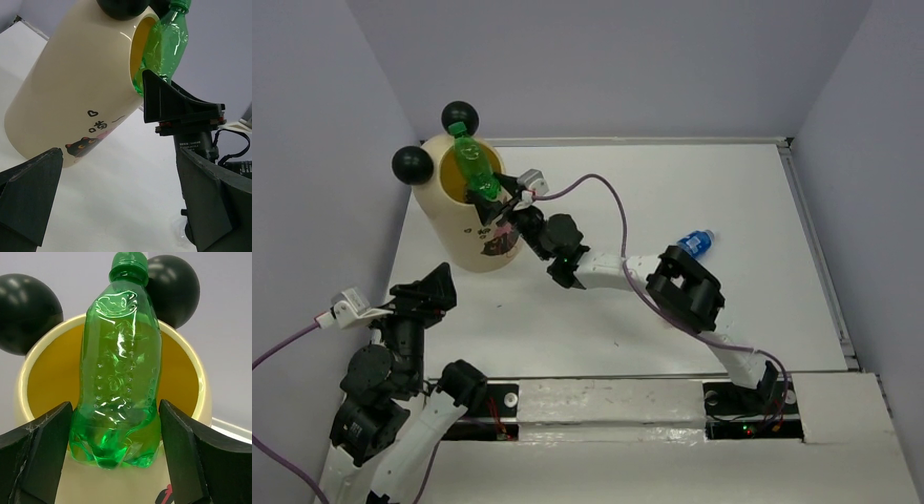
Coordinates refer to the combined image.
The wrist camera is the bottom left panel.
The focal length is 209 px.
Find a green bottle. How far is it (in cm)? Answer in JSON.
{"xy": [119, 352], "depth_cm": 12.7}
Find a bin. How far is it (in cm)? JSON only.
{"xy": [21, 396], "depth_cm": 15.2}
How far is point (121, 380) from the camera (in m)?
0.125
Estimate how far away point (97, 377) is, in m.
0.127
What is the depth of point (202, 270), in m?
0.463
